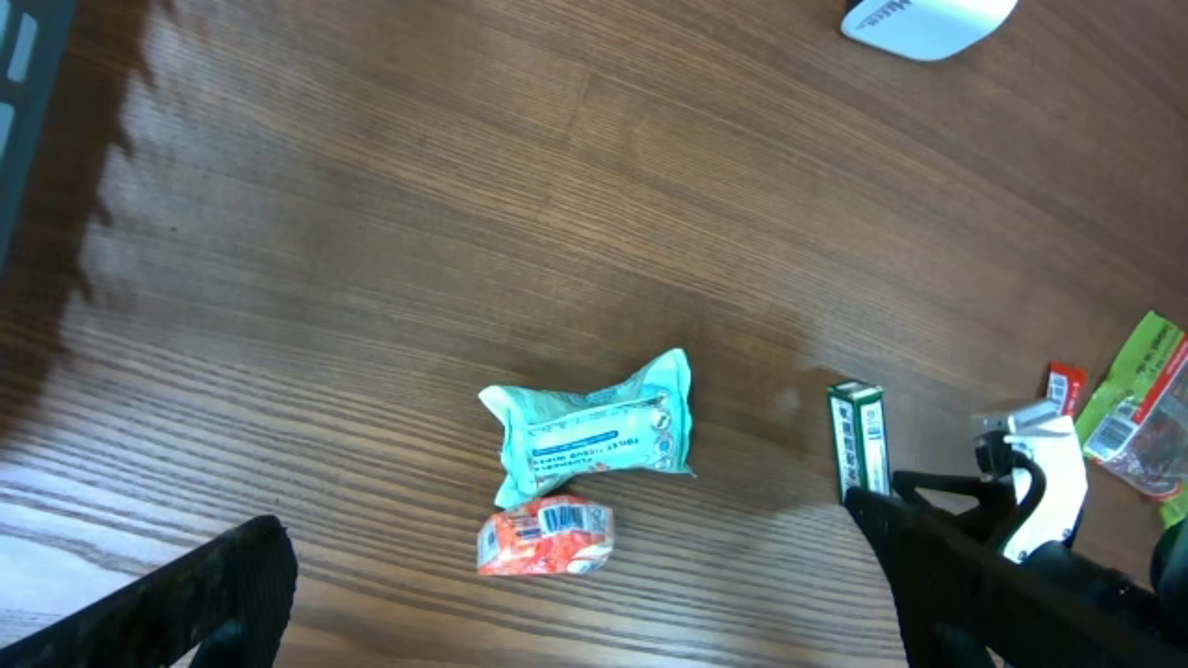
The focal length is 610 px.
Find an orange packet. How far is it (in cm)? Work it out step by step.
Position in the image: (542, 539)
Endpoints: (479, 535), (611, 535)
Apparent size = 611 - 479 = 132 px
Actual size: about 7.3 cm
Depth = focal length * actual size / apparent size = 610 * 7.3 / 132 = 33.7 cm
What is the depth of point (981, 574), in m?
0.074
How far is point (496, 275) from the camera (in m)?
0.352
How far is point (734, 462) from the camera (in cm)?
41.0
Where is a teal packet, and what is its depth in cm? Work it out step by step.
Position in the image: (617, 427)
Endpoints: (504, 445), (688, 409)
Apparent size = sqrt((688 - 504)^2 + (445 - 409)^2) = 187 px
Actual size: about 10.7 cm
Depth = focal length * actual size / apparent size = 610 * 10.7 / 187 = 34.9 cm
